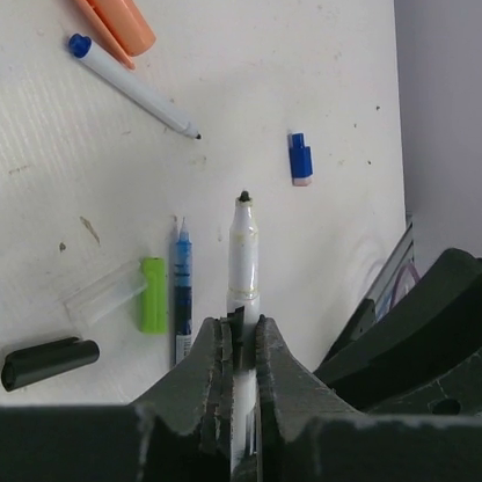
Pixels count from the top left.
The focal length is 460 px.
Question: Which direction and how far sideways to align the fingertips with the blue pen at column 182, row 267? In inches, please.
Answer: Seen from the wrist camera, the blue pen at column 182, row 267 is offset from the fingertips by 1.4 inches to the left.

Question: Please report the left/right offset of the light green pen cap at column 154, row 267 from the gripper. In inches, please.
Answer: The lateral move that lines the hand up with the light green pen cap at column 154, row 267 is 1.9 inches to the left.

Question: how far forward along the tool axis is the white pen at column 81, row 46 relative to the finger tips
In inches, please.
Answer: The forward distance from the fingertips along the approach axis to the white pen at column 81, row 46 is 4.3 inches.

